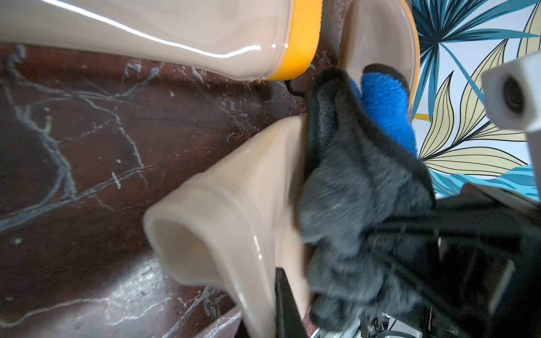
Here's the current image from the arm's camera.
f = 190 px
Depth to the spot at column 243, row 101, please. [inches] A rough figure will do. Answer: It's about 6 inches away.
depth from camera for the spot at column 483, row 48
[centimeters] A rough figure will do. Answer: The depth is 44 centimeters.
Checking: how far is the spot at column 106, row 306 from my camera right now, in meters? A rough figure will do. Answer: Maybe 0.10 meters.
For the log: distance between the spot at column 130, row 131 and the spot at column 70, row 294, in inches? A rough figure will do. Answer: Approximately 3 inches.
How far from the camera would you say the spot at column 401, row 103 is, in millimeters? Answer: I'd estimate 119 millimeters.
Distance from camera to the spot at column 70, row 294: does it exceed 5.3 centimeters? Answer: Yes.
